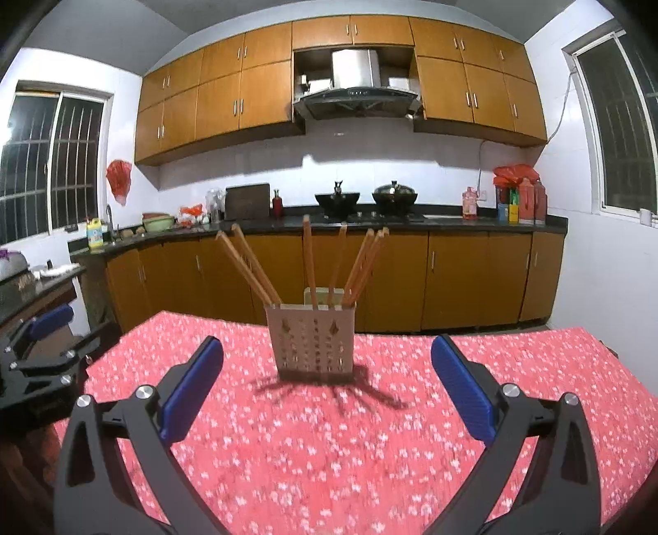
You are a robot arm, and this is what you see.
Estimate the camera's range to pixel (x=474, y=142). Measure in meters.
1.672 meters
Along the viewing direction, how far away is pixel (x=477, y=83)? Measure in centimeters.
122.7 centimeters
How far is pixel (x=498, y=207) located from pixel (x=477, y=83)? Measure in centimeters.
99.6 centimeters
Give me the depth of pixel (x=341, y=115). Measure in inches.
67.6 inches
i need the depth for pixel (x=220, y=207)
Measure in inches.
79.3 inches
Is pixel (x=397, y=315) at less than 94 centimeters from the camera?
no
